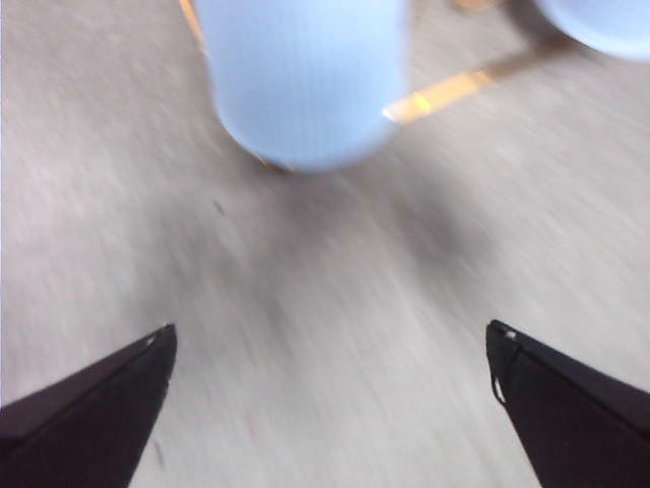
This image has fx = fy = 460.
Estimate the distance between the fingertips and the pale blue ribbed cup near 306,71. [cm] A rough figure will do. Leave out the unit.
9
